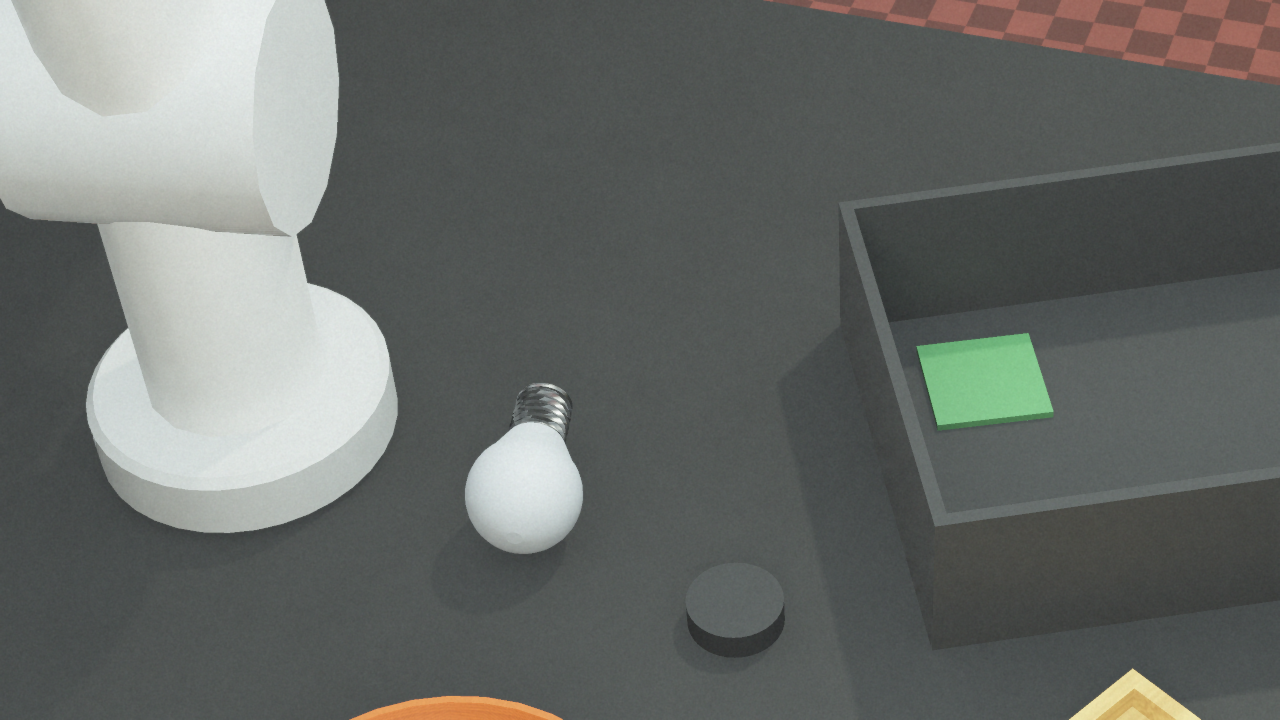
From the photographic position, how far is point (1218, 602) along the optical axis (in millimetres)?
961

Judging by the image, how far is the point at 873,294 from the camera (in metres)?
1.007

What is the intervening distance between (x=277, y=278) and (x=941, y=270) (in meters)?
0.306

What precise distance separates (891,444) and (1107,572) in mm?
109

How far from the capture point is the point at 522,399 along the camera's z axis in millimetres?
1036

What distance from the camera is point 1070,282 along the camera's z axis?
3.596 ft

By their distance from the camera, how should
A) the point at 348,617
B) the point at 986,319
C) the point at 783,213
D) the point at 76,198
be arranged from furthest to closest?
the point at 783,213 > the point at 986,319 > the point at 348,617 > the point at 76,198

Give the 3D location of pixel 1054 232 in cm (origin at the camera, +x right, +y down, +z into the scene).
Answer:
(19.0, -5.8, 107.3)

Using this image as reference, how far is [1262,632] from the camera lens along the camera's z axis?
954 millimetres

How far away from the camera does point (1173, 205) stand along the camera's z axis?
3.515 ft

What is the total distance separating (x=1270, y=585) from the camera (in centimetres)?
95.8

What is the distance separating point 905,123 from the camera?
1212 mm

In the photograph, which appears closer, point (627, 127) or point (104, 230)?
point (104, 230)

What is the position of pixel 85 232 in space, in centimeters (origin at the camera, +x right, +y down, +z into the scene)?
(-28.2, -6.5, 119.4)

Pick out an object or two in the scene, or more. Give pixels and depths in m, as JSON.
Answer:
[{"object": "bulb", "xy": [527, 477], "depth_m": 0.980}, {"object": "cap", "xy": [735, 610], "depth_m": 0.965}]

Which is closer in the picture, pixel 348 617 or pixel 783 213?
pixel 348 617

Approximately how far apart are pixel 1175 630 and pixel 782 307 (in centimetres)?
25.7

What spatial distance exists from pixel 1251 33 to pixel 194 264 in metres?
1.601
